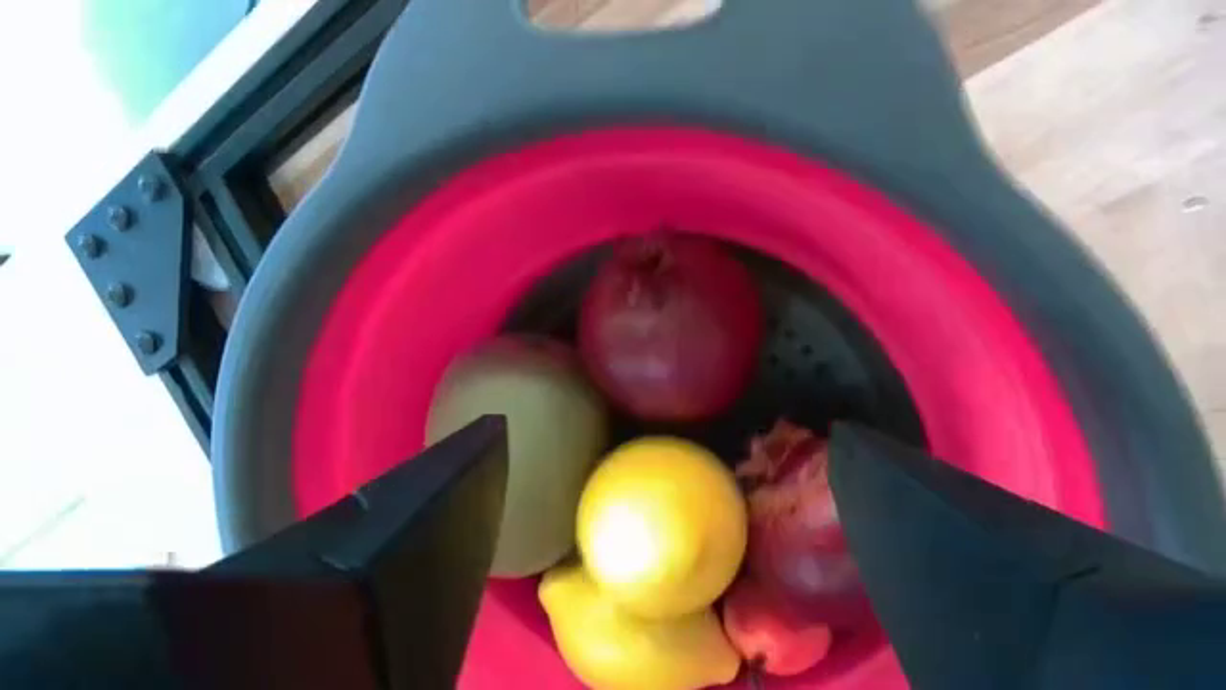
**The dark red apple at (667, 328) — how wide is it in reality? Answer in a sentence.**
It measures about 4.4 centimetres.

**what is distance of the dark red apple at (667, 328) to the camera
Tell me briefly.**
14.1 centimetres or so.

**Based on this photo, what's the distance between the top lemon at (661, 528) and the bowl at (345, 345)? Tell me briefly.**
Around 9.0 centimetres, point to point.

